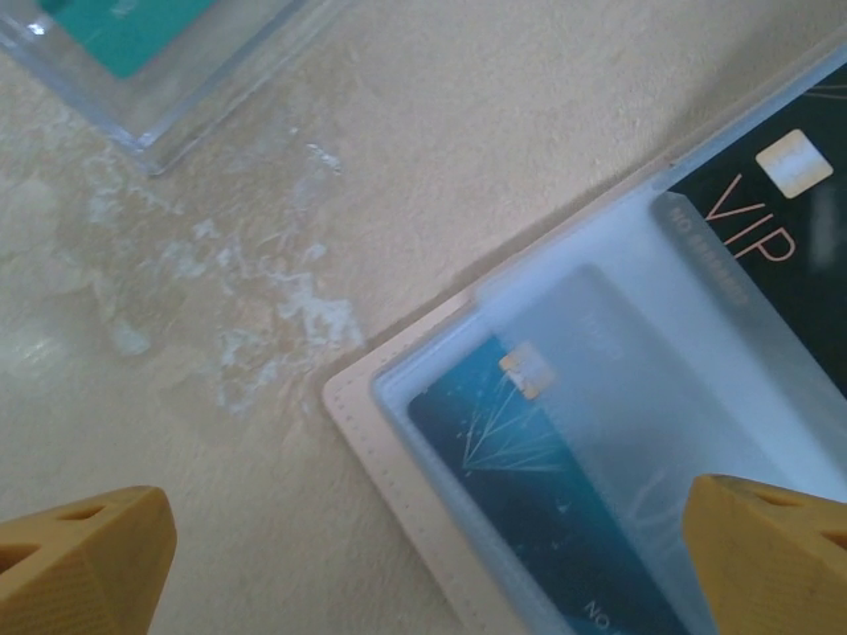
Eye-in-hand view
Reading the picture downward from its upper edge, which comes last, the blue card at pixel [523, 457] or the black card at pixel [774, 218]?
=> the blue card
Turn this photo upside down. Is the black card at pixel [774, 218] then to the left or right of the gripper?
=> left
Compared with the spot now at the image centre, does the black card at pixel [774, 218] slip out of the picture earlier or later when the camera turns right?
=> later
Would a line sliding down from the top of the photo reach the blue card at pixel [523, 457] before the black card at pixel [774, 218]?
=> no
